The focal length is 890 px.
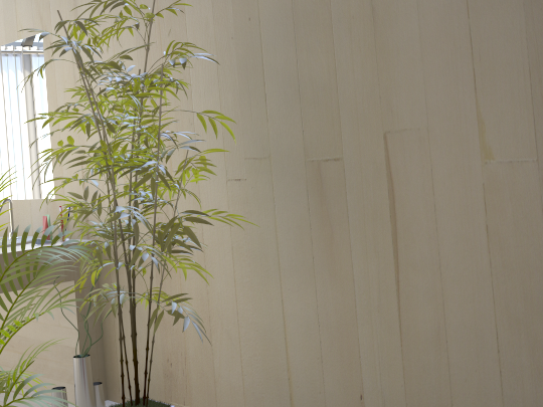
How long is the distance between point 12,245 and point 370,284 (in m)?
1.19

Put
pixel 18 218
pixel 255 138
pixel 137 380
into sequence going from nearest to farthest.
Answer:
1. pixel 137 380
2. pixel 255 138
3. pixel 18 218

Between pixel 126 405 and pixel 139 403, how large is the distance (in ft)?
0.16

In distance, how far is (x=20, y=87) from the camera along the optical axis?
4734 millimetres

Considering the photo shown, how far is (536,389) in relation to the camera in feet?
8.69

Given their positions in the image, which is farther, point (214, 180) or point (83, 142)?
point (83, 142)

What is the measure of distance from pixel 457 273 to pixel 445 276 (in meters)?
0.04

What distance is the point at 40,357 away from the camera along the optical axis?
4533 millimetres

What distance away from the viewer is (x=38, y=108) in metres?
4.61

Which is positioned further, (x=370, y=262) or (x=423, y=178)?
(x=370, y=262)

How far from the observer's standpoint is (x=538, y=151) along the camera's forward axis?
2557 millimetres

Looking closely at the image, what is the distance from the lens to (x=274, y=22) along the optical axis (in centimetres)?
327

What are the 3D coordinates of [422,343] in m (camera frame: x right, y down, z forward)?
(0.48, 0.45, 2.93)

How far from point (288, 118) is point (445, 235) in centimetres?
78

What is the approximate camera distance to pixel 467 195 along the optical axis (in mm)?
2746

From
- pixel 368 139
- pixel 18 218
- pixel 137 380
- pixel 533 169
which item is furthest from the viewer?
pixel 18 218

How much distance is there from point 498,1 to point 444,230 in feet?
2.36

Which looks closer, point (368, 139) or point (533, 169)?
point (533, 169)

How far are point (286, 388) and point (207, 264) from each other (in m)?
0.61

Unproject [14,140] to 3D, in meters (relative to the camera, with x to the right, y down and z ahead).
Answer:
(-1.42, -0.35, 4.84)

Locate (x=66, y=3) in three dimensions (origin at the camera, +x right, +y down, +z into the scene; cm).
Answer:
(-101, -99, 431)

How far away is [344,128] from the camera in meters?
3.07

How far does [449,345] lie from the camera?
2.85 metres
